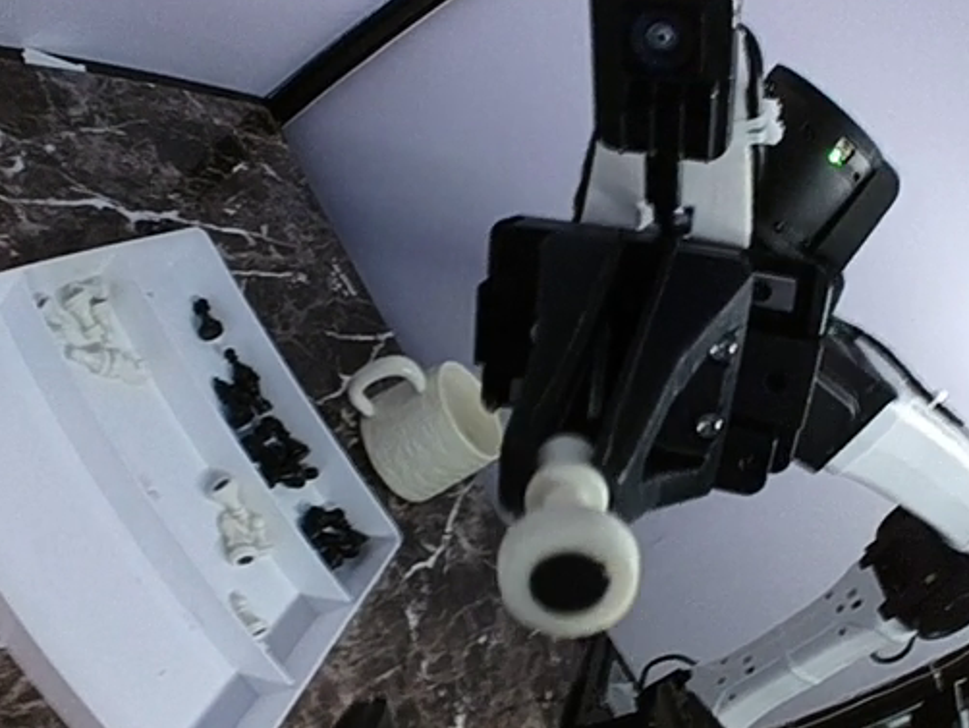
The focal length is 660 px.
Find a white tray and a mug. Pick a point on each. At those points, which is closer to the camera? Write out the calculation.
White tray: pixel (55, 477), depth ~ 27.6 cm
Mug: pixel (429, 431), depth ~ 51.7 cm
Comparison: 27.6 < 51.7
Closer: white tray
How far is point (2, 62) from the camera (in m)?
0.335
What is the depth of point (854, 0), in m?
0.559
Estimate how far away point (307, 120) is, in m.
0.744
